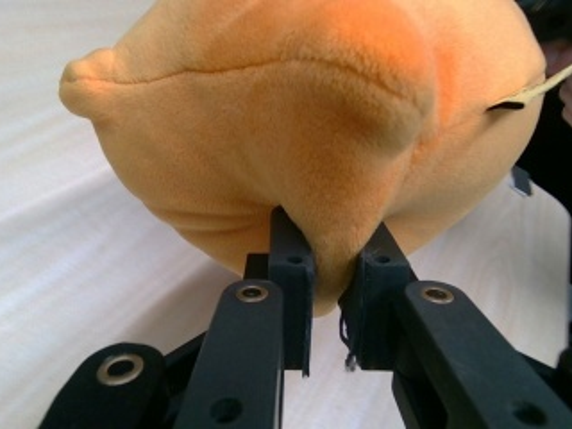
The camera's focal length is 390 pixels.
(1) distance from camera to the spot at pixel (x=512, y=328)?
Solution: 10.6 in
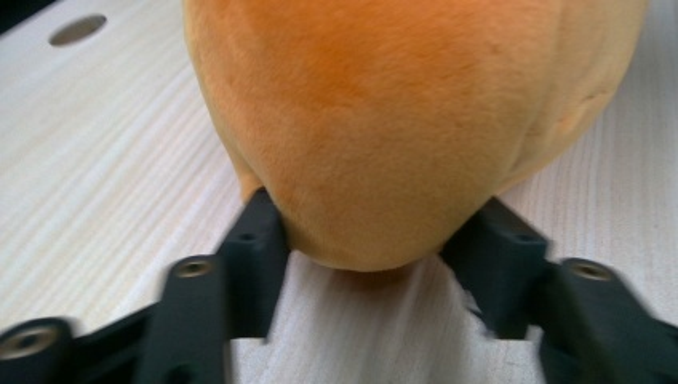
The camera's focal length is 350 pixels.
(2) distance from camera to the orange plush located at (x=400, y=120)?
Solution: 2.4 in
